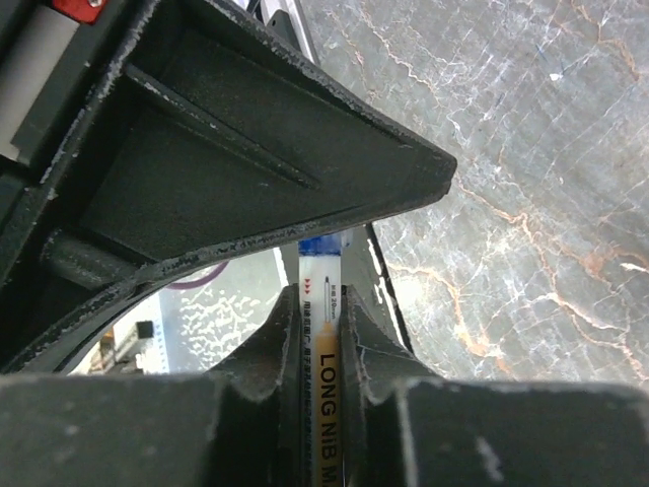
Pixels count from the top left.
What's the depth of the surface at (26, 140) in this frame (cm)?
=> Somewhere near 7.8 cm.
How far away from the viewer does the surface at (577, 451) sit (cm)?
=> 3.0 cm from the camera.
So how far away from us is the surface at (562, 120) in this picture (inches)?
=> 9.4 in from the camera.
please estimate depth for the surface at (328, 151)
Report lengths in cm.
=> About 10.5 cm.
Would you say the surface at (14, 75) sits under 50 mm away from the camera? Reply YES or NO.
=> NO
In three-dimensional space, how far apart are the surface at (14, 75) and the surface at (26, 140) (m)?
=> About 0.012 m apart.
